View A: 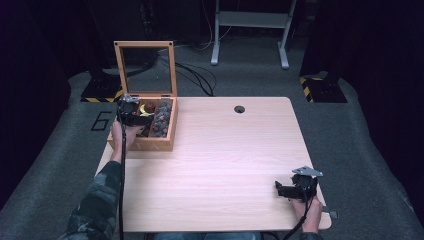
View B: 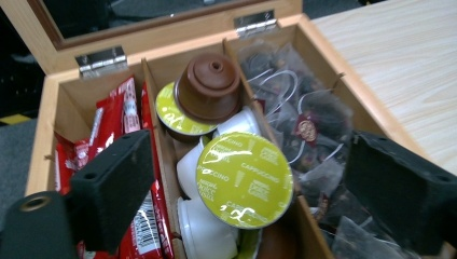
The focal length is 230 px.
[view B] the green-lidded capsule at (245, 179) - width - 2 inches
